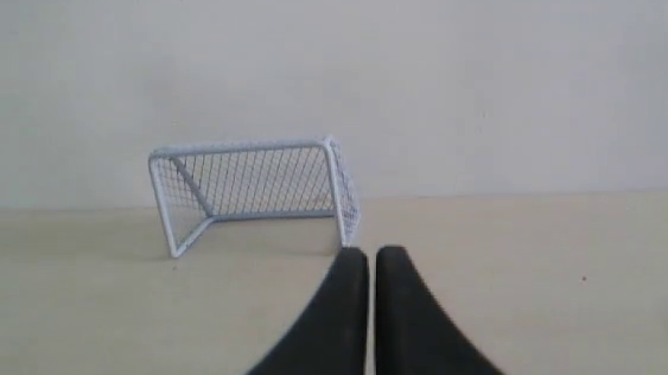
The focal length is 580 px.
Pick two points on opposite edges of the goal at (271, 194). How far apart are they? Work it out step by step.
Real size ≈ 21.4 cm
Edges: (157, 202), (353, 190)
Apparent size = √((353 − 157)² + (202 − 190)²) = 196 px
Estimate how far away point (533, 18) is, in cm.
62.5
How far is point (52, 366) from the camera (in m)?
0.502
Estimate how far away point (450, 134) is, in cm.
68.6
